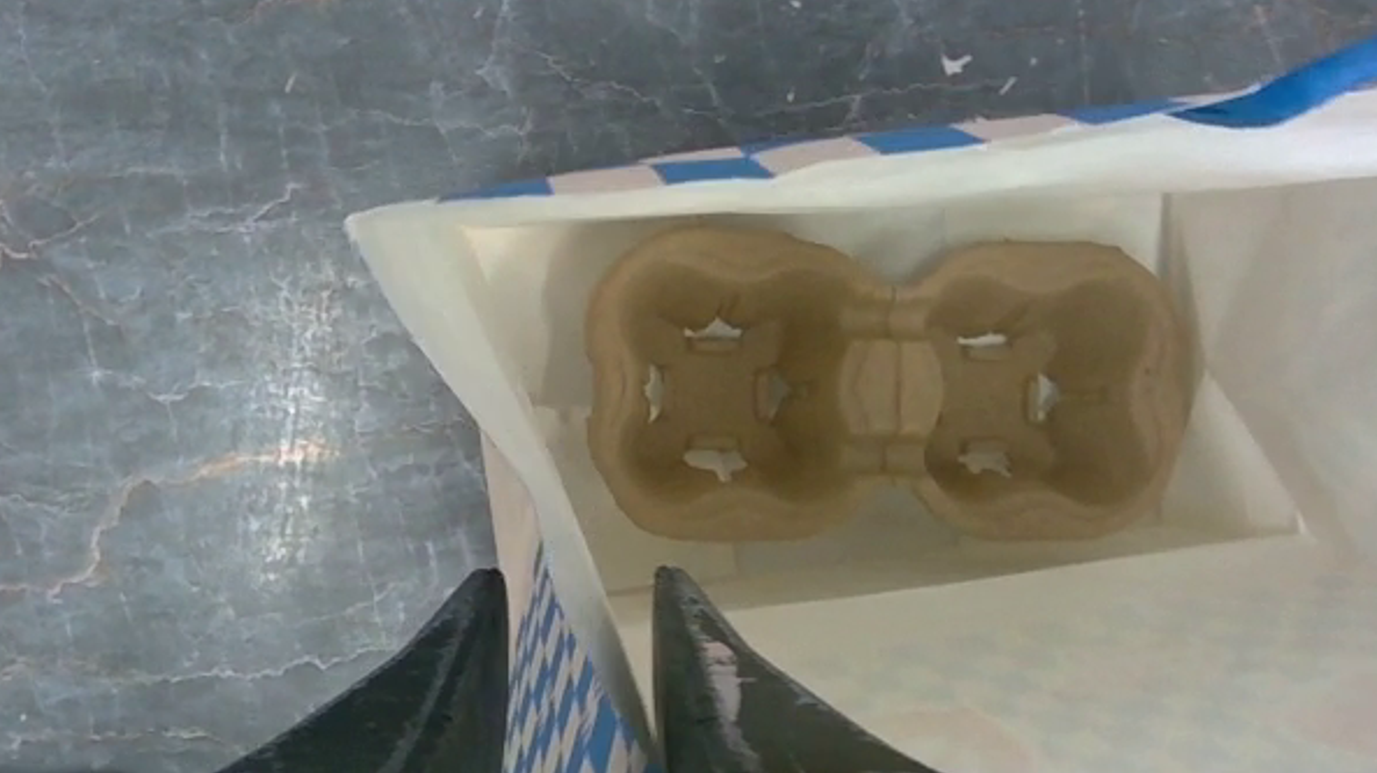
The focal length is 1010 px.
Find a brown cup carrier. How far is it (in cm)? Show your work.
Location: (802, 384)
Edges: (595, 384), (1187, 384)
Apparent size = 1187 - 595 = 592 px
Physical size ~ 21.2 cm
Distance from the camera = focal length * physical size / apparent size = 1010 * 21.2 / 592 = 36.2 cm
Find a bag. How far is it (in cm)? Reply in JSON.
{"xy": [1301, 634], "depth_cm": 28.6}
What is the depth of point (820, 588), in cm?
37.8
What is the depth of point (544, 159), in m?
0.369
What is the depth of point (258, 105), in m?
0.357
